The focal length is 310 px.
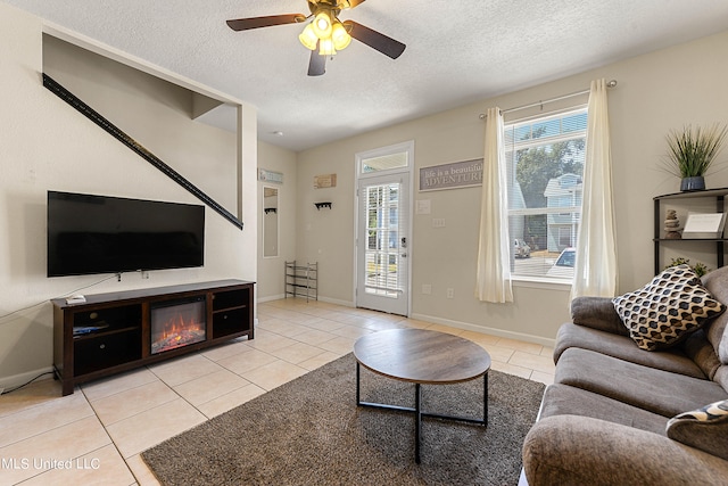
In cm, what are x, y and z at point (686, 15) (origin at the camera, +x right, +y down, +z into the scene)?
(228, -161, 217)

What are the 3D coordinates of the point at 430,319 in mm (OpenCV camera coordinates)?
(862, 987, 3975)

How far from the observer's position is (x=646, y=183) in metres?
2.63

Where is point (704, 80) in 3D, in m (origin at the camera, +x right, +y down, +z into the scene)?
(2.68, -1.28, 2.42)

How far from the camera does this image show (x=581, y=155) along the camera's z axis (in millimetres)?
2951

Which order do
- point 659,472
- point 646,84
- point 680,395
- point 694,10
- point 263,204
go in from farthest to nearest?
point 263,204
point 646,84
point 694,10
point 680,395
point 659,472

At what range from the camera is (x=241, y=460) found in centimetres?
150

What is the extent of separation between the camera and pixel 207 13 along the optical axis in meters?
2.21

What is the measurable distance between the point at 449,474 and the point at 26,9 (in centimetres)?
404

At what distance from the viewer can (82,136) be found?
2541mm

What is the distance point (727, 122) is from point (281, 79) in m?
3.74

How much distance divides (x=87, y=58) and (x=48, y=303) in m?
2.52

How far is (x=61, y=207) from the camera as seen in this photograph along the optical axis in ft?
7.60

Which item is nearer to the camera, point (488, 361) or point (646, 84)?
point (488, 361)

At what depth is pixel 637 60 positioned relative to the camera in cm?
266

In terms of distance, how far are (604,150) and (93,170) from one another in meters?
4.44

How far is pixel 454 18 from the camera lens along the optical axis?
7.29ft

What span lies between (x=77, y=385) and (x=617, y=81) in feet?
16.6

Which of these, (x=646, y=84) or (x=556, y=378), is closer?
(x=556, y=378)

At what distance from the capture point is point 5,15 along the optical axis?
2180mm

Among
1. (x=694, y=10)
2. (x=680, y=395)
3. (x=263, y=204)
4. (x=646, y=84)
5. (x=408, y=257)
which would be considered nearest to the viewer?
(x=680, y=395)

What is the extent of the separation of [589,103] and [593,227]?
1.13 meters

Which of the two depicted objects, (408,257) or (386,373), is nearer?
(386,373)
